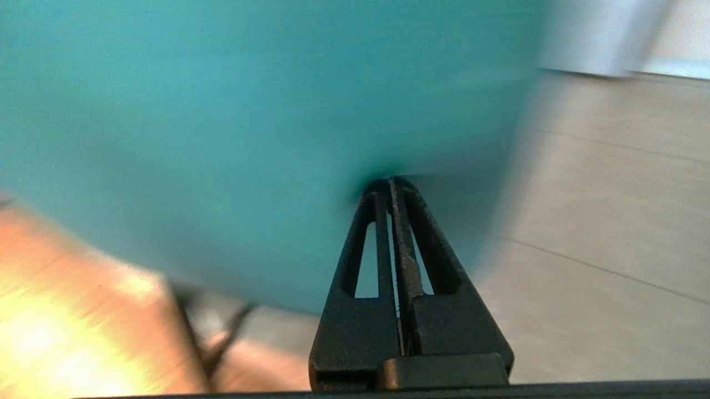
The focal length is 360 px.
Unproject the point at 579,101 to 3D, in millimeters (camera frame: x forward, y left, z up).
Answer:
(1443, -907, 405)

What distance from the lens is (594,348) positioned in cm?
73.3

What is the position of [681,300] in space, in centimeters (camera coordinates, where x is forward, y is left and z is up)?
(79.8, -73.3, -22.6)

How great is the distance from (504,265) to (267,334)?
599 mm

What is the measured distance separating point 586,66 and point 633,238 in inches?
39.30

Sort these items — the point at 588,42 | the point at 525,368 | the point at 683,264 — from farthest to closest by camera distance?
the point at 588,42
the point at 683,264
the point at 525,368

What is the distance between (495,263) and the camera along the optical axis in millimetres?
900

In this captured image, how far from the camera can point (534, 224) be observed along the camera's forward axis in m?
0.992

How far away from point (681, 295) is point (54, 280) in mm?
1568

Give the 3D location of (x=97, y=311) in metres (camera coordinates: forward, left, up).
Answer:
(0.877, 0.644, -0.275)

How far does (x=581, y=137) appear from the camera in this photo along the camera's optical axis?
4.182 ft

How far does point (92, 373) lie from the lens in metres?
0.764

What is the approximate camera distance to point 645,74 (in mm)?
1503

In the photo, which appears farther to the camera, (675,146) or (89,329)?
(675,146)

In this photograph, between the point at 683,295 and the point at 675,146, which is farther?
the point at 675,146

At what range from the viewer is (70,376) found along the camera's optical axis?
76.4cm

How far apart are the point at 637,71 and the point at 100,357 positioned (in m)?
2.097

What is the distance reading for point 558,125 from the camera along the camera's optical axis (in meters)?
1.337

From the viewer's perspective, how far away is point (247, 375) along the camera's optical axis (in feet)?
2.435

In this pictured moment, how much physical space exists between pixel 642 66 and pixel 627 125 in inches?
15.28

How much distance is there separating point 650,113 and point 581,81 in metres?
0.317

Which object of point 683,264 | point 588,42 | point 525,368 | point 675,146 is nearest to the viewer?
point 525,368

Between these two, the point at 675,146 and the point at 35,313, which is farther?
the point at 675,146
